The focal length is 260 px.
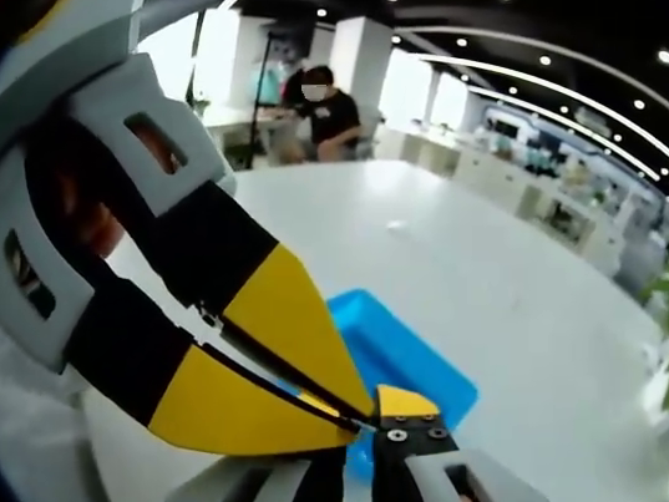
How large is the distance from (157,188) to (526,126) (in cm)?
560.4

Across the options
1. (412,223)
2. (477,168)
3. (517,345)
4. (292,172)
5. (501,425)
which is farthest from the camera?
(477,168)

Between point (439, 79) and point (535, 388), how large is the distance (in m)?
5.663

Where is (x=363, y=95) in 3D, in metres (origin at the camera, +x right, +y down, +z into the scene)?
(0.384, -2.373, 3.510)

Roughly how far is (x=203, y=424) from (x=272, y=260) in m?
0.041

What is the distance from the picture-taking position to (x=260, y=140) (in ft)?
7.095

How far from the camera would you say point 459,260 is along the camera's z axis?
0.477m

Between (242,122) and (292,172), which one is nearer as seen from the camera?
(292,172)

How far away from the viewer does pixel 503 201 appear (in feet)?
6.932

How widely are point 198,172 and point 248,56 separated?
411.9cm

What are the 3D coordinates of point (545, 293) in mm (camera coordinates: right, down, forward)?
(436, 88, 418)

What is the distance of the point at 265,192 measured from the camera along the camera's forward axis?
0.627 meters

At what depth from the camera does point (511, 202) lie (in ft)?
6.754

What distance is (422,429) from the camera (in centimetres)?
7.0

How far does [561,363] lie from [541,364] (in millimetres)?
51

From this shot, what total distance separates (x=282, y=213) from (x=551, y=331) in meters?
0.569

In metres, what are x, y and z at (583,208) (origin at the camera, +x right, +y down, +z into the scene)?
(2.313, -0.424, 1.629)

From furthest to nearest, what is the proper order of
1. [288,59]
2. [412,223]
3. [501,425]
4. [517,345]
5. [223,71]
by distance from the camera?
1. [223,71]
2. [288,59]
3. [412,223]
4. [517,345]
5. [501,425]

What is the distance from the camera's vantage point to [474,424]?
0.207 m

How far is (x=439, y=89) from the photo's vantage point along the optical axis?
429.1 centimetres

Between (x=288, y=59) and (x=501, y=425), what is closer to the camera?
(x=501, y=425)

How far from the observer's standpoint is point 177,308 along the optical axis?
11.56 inches
